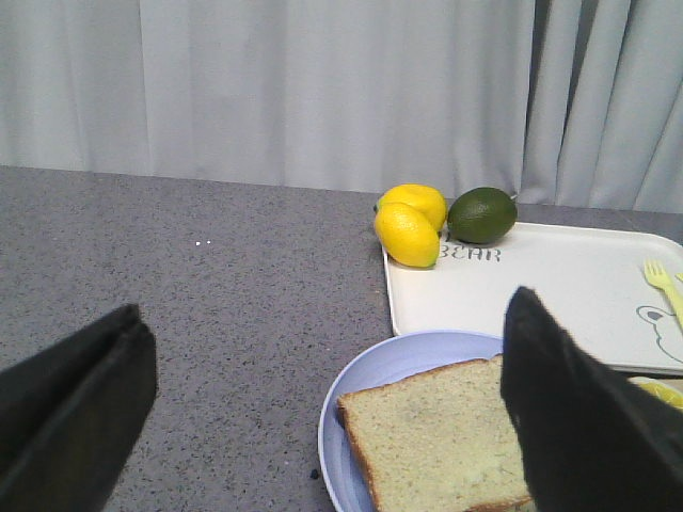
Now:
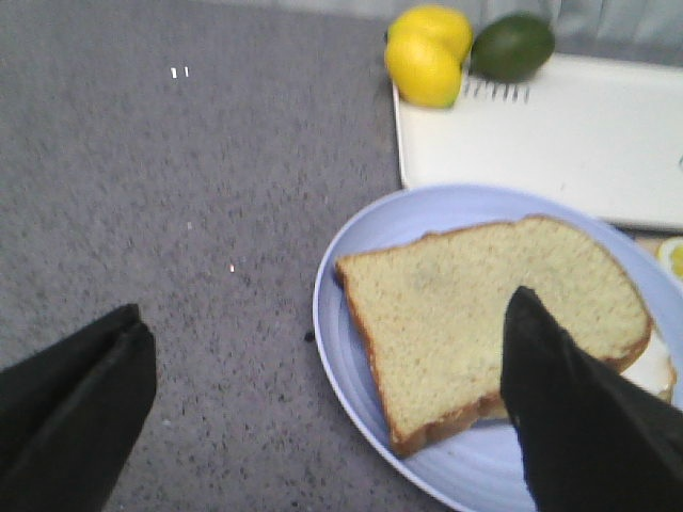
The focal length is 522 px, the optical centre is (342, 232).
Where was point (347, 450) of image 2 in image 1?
out of view
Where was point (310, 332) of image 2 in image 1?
[315, 469]
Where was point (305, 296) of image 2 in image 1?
[311, 436]
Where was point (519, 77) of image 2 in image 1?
[490, 240]
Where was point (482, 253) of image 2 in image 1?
[462, 387]
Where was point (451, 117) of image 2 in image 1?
[434, 275]
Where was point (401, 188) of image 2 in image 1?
[393, 335]
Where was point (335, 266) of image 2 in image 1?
[336, 403]
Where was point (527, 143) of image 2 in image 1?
[501, 295]
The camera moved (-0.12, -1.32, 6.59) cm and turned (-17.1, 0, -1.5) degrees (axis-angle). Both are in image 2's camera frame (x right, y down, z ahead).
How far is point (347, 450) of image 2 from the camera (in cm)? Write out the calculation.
In image 1: out of view, so can't triangulate
Depth by eye: about 26.1 cm
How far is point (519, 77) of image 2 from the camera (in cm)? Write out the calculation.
In image 1: (490, 240)
Lens distortion: small
With the camera's turn undone = (490, 240) rotated by (17.1, 0, 1.5) degrees = (498, 84)
Disparity in x = 498 - 519 = -21 px
Pixels from centre = 498 - 342 = 156 px
Depth = (focal length * move right - pixels from centre * move ahead) / disparity = (522 * (-0.12) - 156 * 6.59) / (-21) = (-62.64 - 1028.04) / (-21) = -1090.68 / (-21) = 51.9 cm
